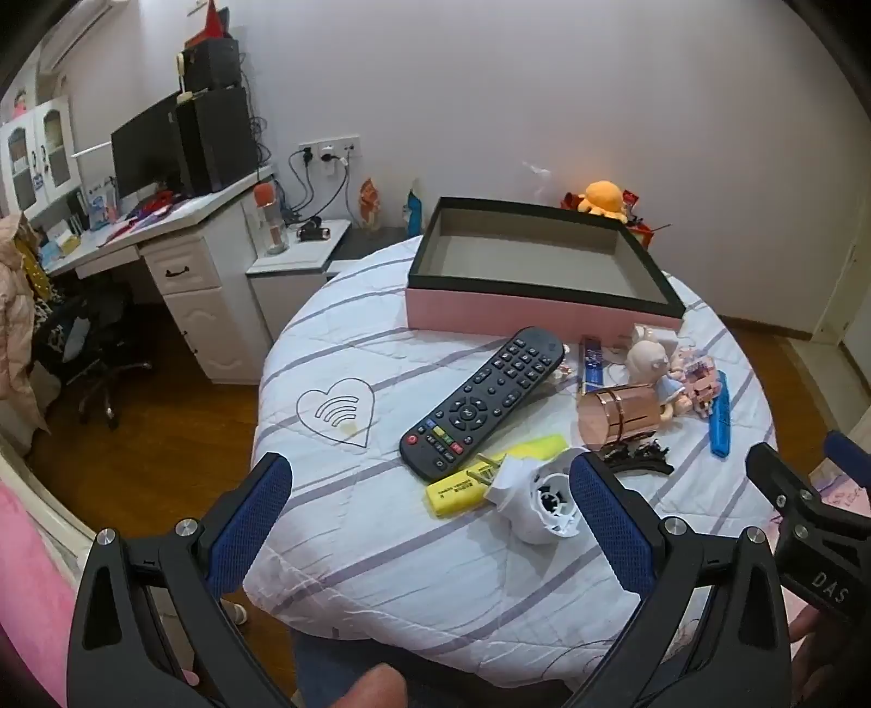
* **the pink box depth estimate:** 16 inches
